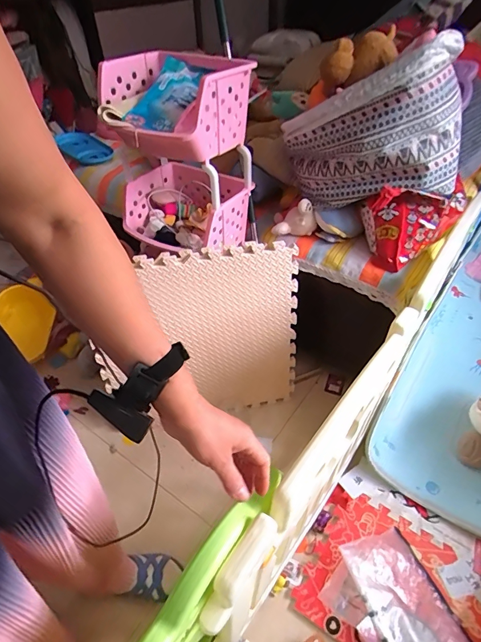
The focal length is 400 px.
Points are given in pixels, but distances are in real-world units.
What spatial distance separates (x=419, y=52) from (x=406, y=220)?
391 mm

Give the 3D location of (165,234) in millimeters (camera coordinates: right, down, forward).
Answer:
(-222, -257, 1170)

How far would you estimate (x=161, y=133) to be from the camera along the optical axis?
91.6 cm

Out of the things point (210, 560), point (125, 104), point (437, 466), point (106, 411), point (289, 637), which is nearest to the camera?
point (106, 411)

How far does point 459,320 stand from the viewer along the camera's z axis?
5.512ft

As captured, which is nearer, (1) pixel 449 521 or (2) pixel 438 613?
(2) pixel 438 613

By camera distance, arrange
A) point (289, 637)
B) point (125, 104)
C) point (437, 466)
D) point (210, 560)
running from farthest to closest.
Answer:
point (437, 466), point (125, 104), point (289, 637), point (210, 560)

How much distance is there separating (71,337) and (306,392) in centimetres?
94.2

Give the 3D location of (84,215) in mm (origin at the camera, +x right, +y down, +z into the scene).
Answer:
(-138, -93, 349)

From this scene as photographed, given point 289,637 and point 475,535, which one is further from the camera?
point 475,535

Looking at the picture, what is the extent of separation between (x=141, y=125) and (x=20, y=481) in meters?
0.798

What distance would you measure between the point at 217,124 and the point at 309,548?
3.679 feet

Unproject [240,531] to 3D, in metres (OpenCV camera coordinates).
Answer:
(0.000, 0.310, 0.583)

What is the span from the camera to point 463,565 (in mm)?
1011

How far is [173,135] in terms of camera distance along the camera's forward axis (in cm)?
91.6

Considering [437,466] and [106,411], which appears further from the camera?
[437,466]

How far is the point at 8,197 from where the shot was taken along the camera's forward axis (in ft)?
0.940

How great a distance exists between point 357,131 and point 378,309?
479 millimetres

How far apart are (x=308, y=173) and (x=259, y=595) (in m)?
1.087

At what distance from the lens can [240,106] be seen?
97.6 centimetres

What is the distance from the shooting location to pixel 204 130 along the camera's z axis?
3.002 ft

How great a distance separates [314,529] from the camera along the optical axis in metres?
1.094

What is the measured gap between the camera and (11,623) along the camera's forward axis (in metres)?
0.536
